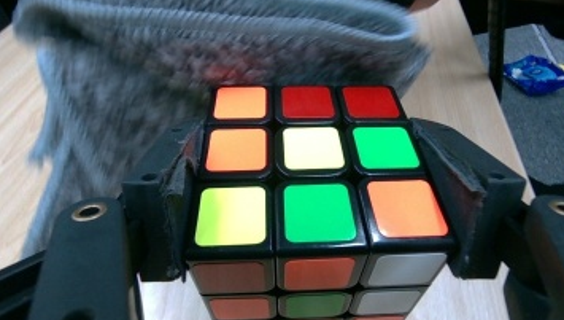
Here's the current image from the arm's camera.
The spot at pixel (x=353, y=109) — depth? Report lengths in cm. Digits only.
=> 10.7
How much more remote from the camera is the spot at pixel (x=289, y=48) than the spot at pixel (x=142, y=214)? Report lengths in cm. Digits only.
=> 4.5
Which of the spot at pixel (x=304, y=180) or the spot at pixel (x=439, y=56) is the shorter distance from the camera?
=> spot at pixel (x=304, y=180)
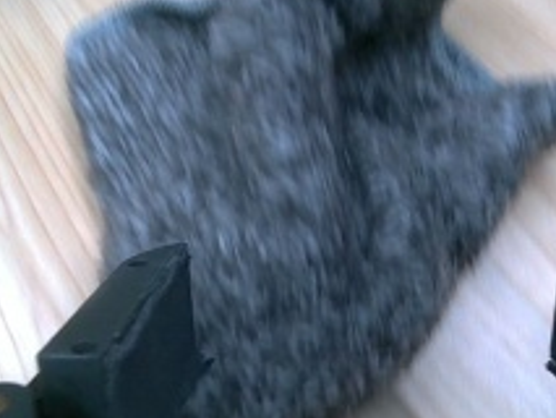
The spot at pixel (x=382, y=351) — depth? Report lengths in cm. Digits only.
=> 12.6
